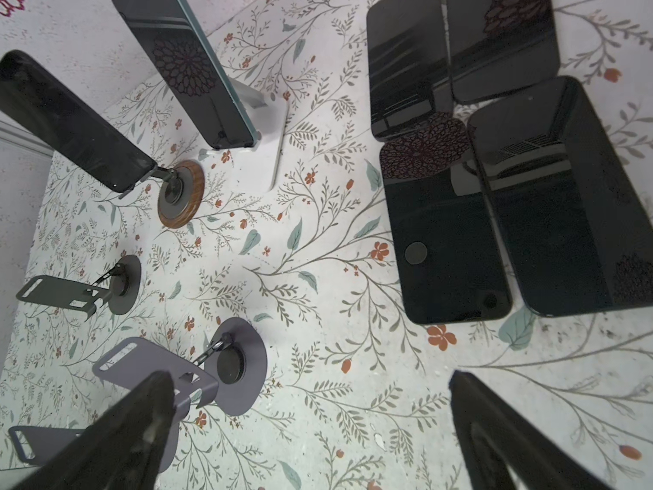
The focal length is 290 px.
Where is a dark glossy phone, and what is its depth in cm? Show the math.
Location: (591, 262)
Edge pixels: (515, 94), (609, 310)
Size in pixels = √((609 − 515)² + (310 − 94)²) = 236 px
Physical size ≈ 14.6 cm
Distance = focal length × physical size ÷ size in pixels = 290 × 14.6 ÷ 236 = 17.9 cm
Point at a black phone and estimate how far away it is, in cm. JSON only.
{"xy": [499, 4], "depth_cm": 23.9}
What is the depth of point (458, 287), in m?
0.208
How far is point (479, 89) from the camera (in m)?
0.233
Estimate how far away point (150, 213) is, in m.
0.445
